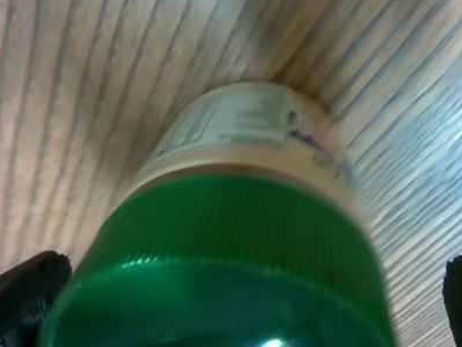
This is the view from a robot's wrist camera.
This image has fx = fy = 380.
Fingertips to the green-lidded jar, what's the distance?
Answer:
about 4.4 cm
